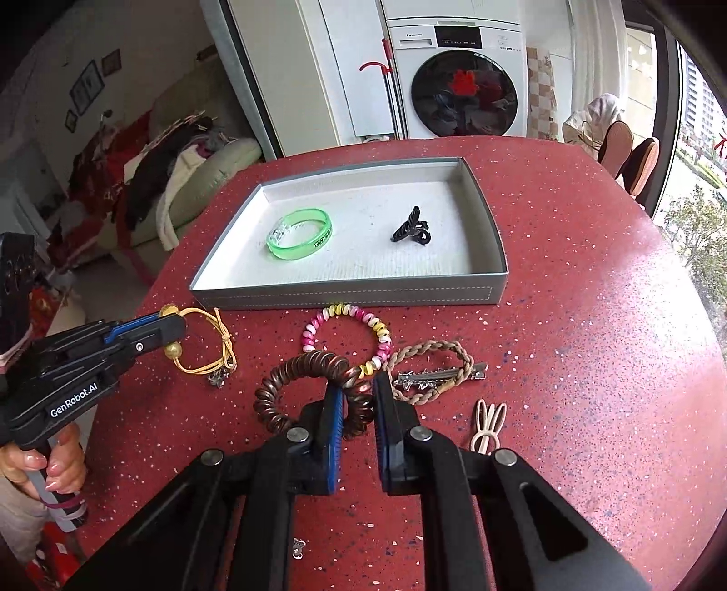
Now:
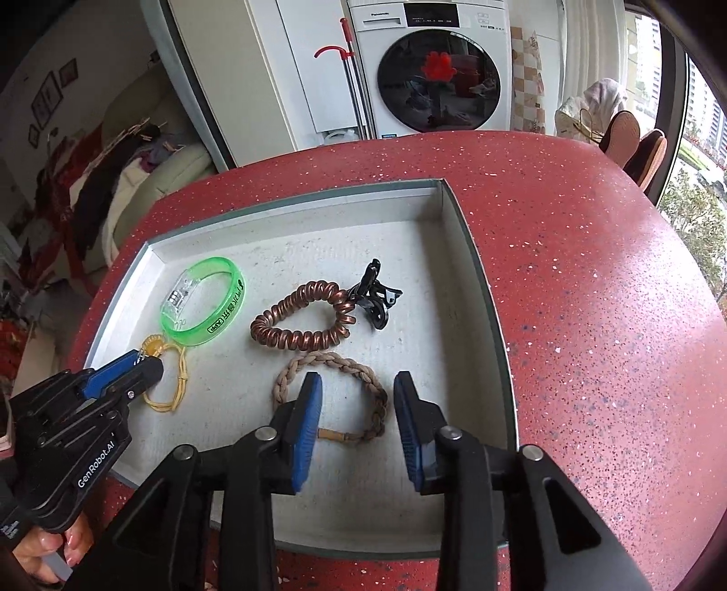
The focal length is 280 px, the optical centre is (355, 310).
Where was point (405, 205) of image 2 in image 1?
[436, 171]
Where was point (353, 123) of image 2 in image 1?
[390, 130]
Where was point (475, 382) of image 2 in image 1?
[476, 240]
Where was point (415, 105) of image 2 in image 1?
[443, 117]
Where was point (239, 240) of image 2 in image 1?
[332, 187]
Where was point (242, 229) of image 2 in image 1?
[336, 180]
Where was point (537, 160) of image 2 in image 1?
[526, 154]
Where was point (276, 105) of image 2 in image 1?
[325, 109]
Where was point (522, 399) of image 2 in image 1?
[503, 253]
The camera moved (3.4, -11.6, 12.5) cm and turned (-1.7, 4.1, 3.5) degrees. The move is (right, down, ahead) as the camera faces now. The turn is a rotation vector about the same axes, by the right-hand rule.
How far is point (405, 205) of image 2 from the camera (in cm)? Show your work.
Same point in image 1: (436, 171)
Lens distortion: too large to triangulate
Depth ≈ 19.4 cm
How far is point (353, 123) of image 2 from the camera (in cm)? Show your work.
Same point in image 1: (390, 130)
Lens distortion: too large to triangulate
Depth ≈ 102.7 cm
